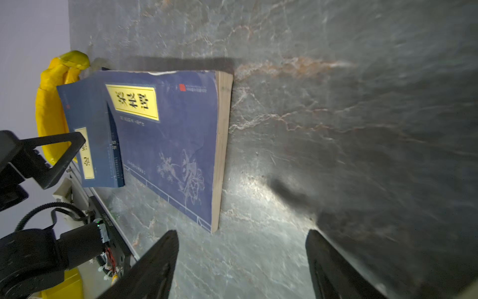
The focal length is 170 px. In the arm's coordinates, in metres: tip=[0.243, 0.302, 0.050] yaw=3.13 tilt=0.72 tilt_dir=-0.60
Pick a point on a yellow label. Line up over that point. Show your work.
Yellow label: pixel (133, 100)
Where the gripper would land: (269, 212)
Gap right in the image ≈ -0.158 m
Gap up in the image ≈ 0.089 m
Image right, in the arm's axes = (cos(yaw), sin(yaw)) = (cos(3.13), sin(3.13)) = (-1.000, 0.012)
Image up, in the arm's axes = (-sin(yaw), cos(yaw)) = (-0.012, -1.000)
Move = gap right × image right + gap up × image up = -0.158 × (-1.000, 0.012) + 0.089 × (-0.012, -1.000) = (0.157, -0.091) m
Goal = tip + move = (0.243, 0.302) + (0.157, -0.091) = (0.400, 0.211) m
Distance to move = √(0.157² + (-0.091)²) = 0.181 m
Lined up to begin with (within 0.02 m)? 0.181 ≥ 0.02, so no
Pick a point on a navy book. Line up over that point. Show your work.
Navy book: pixel (88, 114)
Where the gripper would land: (269, 212)
Gap right in the image ≈ -0.348 m
Gap up in the image ≈ 0.083 m
Image right, in the arm's axes = (cos(yaw), sin(yaw)) = (cos(3.13), sin(3.13)) = (-1.000, 0.012)
Image up, in the arm's axes = (-sin(yaw), cos(yaw)) = (-0.012, -1.000)
Move = gap right × image right + gap up × image up = -0.348 × (-1.000, 0.012) + 0.083 × (-0.012, -1.000) = (0.347, -0.087) m
Goal = tip + move = (0.243, 0.302) + (0.347, -0.087) = (0.590, 0.215) m
Distance to move = √(0.347² + (-0.087)²) = 0.358 m
Lined up to begin with (within 0.02 m)? 0.358 ≥ 0.02, so no
